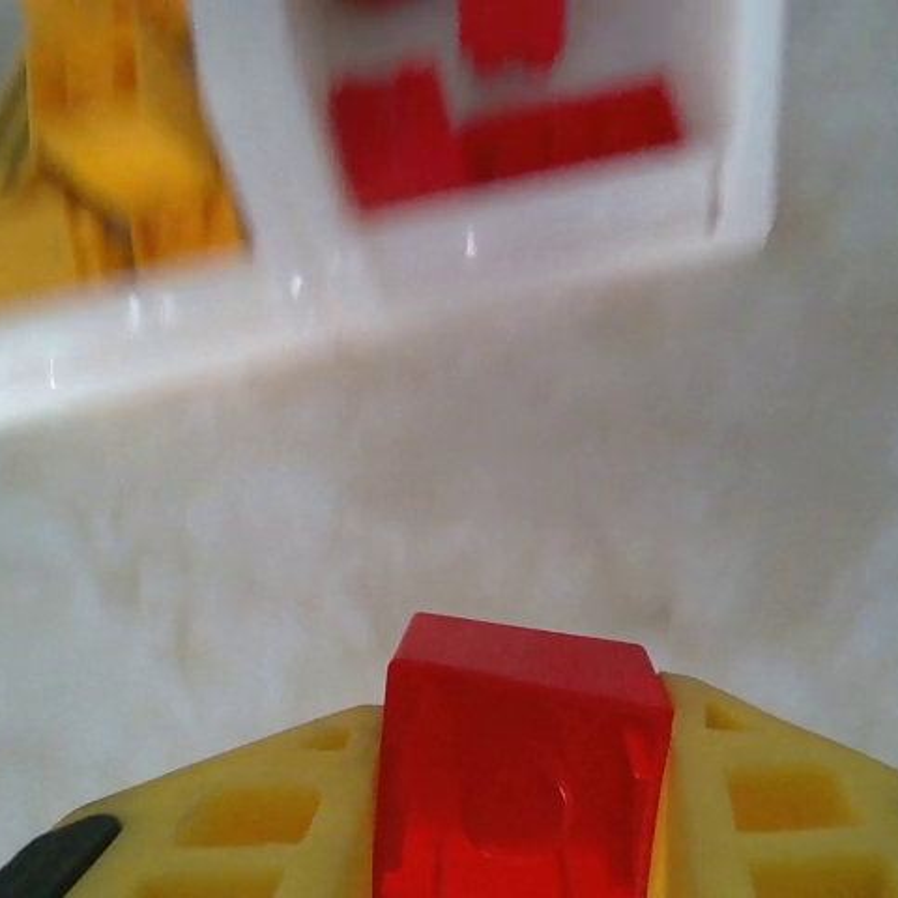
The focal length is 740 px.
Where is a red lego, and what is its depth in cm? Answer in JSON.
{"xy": [526, 739], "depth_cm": 7.1}
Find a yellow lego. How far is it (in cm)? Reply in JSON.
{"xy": [32, 244], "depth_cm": 20.3}
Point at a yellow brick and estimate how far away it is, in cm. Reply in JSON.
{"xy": [115, 107], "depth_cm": 18.8}
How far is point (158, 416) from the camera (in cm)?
22.7
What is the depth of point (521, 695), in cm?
7.2
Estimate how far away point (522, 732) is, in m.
0.071
